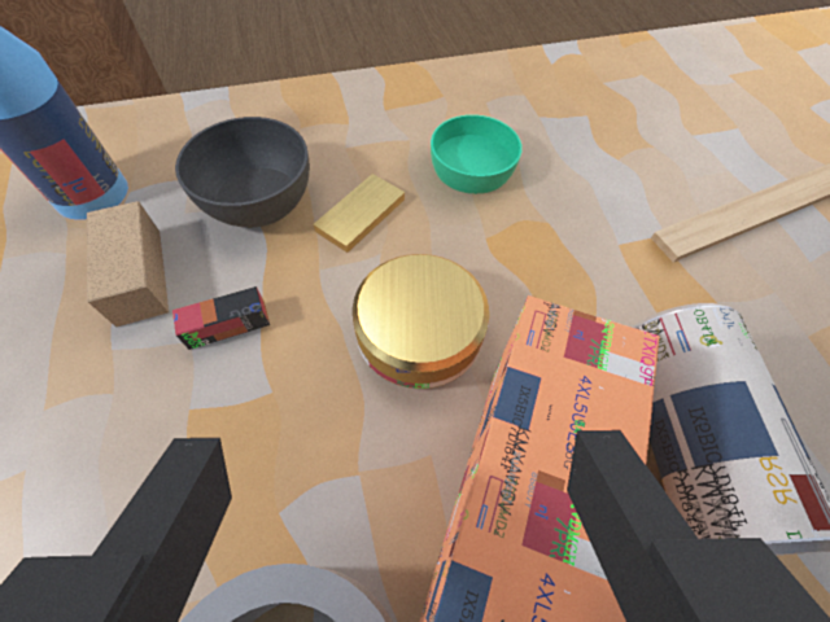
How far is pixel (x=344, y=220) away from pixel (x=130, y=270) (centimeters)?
Around 14.6 cm
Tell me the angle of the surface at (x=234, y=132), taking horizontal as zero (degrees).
Around 83°
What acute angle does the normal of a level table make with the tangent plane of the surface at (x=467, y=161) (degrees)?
Around 90°
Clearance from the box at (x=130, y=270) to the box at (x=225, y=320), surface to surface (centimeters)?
Around 1.7 cm
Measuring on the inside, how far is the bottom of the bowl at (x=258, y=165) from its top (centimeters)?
Around 3.8 cm
